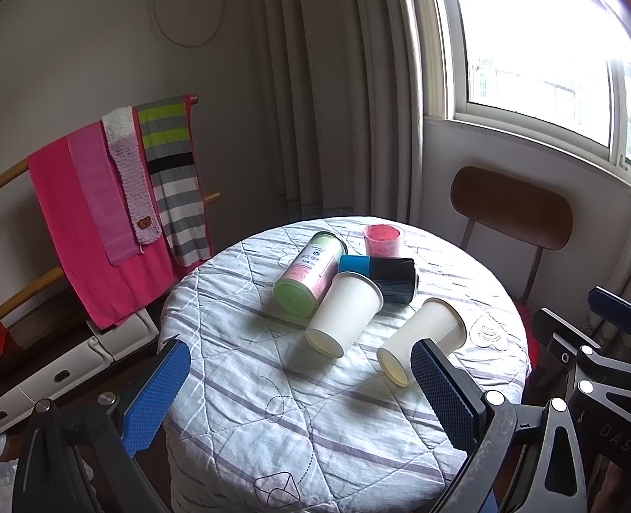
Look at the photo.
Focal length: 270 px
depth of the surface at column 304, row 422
23.1 cm
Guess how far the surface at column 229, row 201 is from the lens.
142.0 cm
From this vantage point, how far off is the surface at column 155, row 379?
7.4 cm
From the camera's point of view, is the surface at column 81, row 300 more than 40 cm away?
Yes
